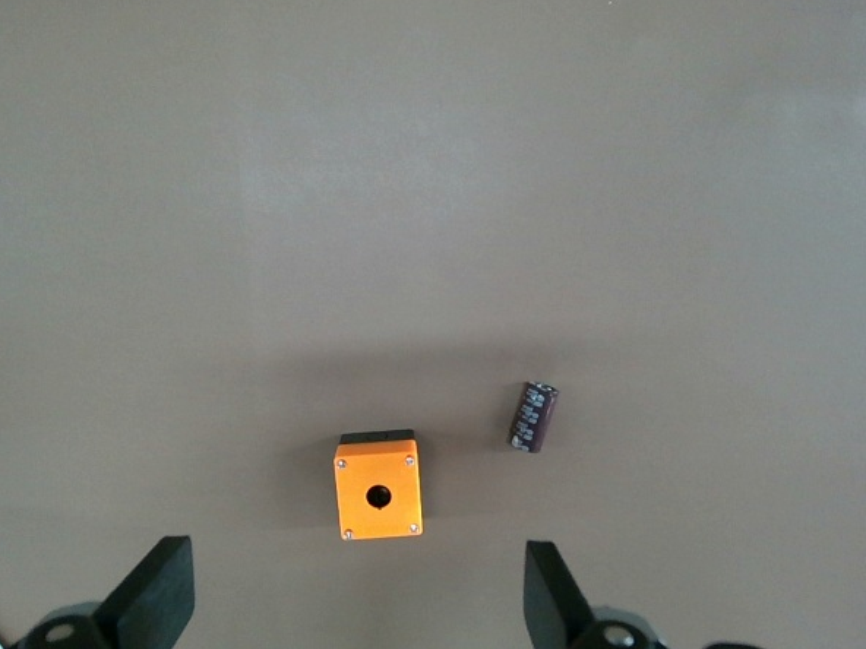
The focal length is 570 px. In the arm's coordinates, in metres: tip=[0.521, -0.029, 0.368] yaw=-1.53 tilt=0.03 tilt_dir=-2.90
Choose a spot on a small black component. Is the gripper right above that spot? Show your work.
Small black component: at (534, 417)
Going straight down, the gripper lands at: (383, 354)
Offset right in the picture ≈ 0.138 m
Offset up in the picture ≈ -0.056 m
Picture right, in the arm's axes = (cos(yaw), sin(yaw)) = (cos(-1.53), sin(-1.53)) = (0.041, -0.999)
Picture up, in the arm's axes = (-sin(yaw), cos(yaw)) = (0.999, 0.041)
Move = offset right × picture right + offset up × picture up = 0.138 × (0.041, -0.999) + (-0.056) × (0.999, 0.041) = (-0.050, -0.140) m
Goal = tip + move = (0.521, -0.029) + (-0.050, -0.140) = (0.471, -0.169) m
Length of the move = √((-0.050)² + (-0.140)²) = 0.149 m
Lined up (within 0.02 m)? 0.149 ≥ 0.02, so no
